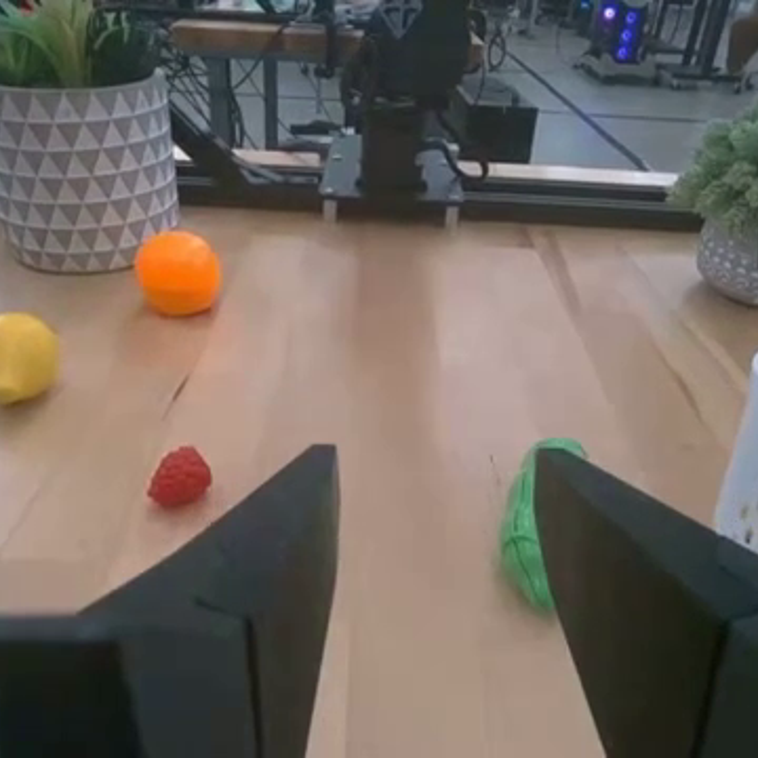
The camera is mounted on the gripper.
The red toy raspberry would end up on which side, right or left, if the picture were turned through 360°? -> left
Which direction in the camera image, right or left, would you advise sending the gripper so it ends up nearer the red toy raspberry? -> left
